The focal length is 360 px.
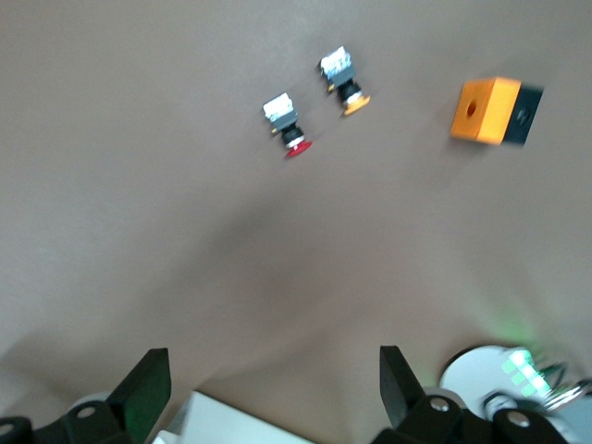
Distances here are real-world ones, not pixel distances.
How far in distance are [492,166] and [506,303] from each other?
0.811ft

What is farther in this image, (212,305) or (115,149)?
(212,305)

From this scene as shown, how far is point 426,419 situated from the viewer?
98 millimetres

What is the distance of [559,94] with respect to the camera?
50.6cm

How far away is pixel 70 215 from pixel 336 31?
17.48 inches

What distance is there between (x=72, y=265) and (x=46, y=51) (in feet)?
0.96

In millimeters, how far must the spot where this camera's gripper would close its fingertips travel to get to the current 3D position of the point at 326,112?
391

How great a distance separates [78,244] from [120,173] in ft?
0.42

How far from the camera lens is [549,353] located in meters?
0.65

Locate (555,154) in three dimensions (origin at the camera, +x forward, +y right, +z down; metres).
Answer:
(0.534, 0.388, -0.103)

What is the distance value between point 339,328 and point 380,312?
2.89 inches

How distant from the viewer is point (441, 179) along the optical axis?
53.2cm

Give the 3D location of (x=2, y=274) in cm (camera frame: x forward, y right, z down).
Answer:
(52.5, -43.8, 7.5)

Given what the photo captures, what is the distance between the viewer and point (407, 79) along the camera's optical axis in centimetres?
48.3

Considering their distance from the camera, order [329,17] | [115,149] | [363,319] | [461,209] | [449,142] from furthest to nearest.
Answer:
[363,319] → [461,209] → [449,142] → [115,149] → [329,17]

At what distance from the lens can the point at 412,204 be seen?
541 millimetres

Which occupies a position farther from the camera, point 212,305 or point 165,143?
point 212,305

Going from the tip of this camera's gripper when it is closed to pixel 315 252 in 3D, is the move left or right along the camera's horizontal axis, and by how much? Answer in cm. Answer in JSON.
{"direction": "right", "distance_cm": 3.8}

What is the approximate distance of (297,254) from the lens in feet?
1.81

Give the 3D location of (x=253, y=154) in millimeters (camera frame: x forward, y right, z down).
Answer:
(500, -62, -96)

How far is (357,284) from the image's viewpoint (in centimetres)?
57.7

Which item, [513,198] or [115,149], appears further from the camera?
[513,198]

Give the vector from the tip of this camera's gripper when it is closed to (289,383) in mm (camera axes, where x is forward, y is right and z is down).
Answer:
(465, -4, 222)

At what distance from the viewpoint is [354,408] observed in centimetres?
65.8

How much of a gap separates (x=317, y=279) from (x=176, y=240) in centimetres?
22.5

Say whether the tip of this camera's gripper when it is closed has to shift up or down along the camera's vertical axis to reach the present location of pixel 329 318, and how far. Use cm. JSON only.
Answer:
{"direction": "down", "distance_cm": 9.8}

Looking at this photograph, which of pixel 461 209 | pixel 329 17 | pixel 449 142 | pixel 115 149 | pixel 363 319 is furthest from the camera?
pixel 363 319
